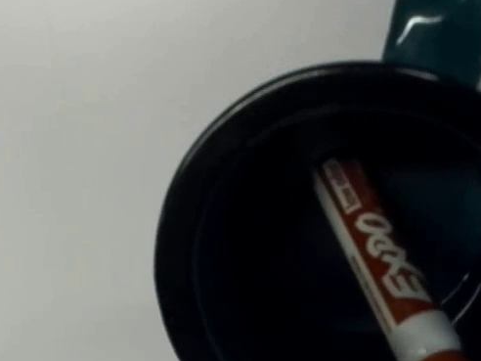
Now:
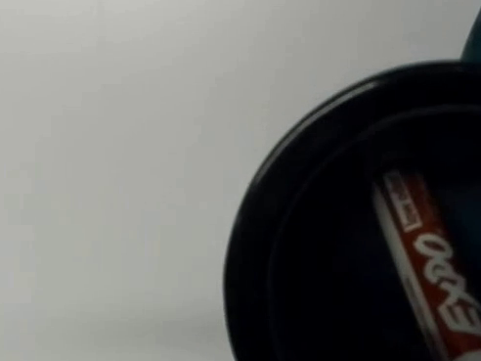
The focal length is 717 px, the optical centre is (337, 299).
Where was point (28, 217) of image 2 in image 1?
[16, 240]
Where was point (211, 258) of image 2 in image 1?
hidden
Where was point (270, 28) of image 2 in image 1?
[209, 41]
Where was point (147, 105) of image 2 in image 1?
[107, 125]
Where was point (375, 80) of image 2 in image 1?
[264, 89]
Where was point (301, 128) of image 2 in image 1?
[205, 139]
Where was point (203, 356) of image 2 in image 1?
hidden
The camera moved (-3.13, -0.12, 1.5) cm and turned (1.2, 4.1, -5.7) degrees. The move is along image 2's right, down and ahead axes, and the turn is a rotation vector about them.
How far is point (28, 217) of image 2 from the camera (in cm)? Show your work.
Same point in image 1: (16, 240)
Lens distortion: small
Corrected for the turn = (16, 240) rotated by (-1.2, -4.1, 5.7) degrees = (-40, 218)
Shift in x = -40 - 28 = -68 px
Pixels from centre = -40 - 337 = -377 px
Depth = (focal length * move right - pixels from centre * move ahead) / shift = (717 * (-3.13) - (-377) * 1.5) / (-68) = (-2244.21 - (-565.5)) / (-68) = -1678.71 / (-68) = 24.7 cm
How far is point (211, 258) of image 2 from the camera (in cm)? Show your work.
Same point in image 1: hidden, so can't triangulate
Depth ≈ 24.8 cm
